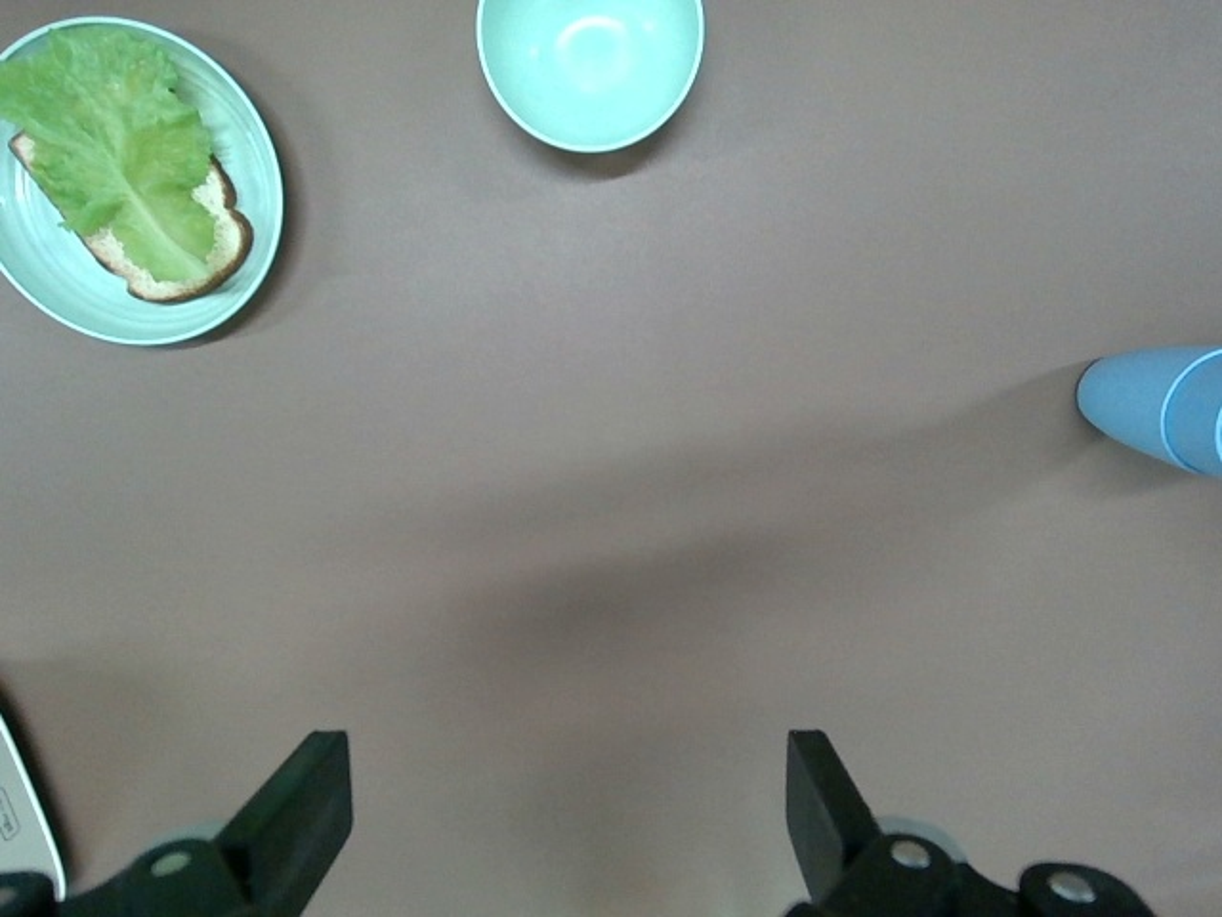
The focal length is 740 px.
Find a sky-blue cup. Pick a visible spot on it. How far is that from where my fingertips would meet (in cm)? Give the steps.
Where the fingertips would meet: at (570, 746), depth ~ 16.4 cm
Sky-blue cup: at (1131, 396), depth ~ 47.6 cm
Ahead = object depth - fingertip depth = 47.6 - 16.4 = 31.2 cm
Right of the fingertips ~ 34.4 cm
Down from the fingertips ~ -10.8 cm
Straight-line distance = sqrt(ahead**2 + right**2 + down**2) = sqrt(31.2**2 + 34.4**2 + (-10.8)**2) = 47.7 cm
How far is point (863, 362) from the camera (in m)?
0.534
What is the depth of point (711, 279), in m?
0.520
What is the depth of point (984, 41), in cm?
49.3
